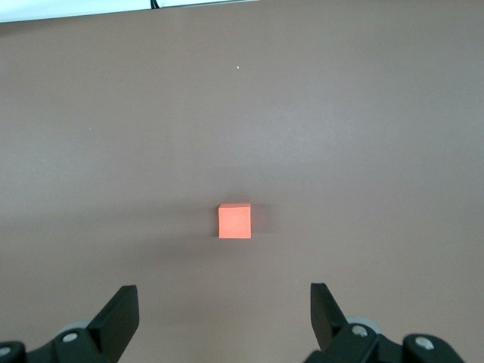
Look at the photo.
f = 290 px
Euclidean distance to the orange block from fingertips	39.6 centimeters
